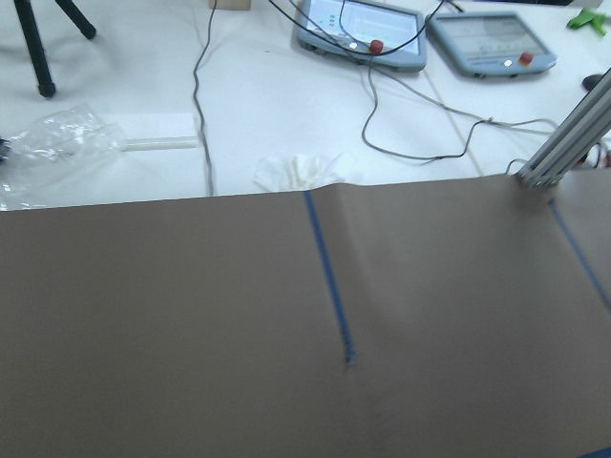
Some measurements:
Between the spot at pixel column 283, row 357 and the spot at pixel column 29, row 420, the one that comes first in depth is the spot at pixel column 29, row 420.
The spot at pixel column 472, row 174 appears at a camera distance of 87 centimeters.
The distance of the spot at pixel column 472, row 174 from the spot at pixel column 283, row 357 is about 58 centimeters.
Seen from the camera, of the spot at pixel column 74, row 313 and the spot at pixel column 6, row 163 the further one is the spot at pixel column 6, row 163.
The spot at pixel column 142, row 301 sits 49 centimeters from the camera.
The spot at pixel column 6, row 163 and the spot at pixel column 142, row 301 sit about 34 centimeters from each other.
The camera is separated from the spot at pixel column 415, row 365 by 52 centimeters.
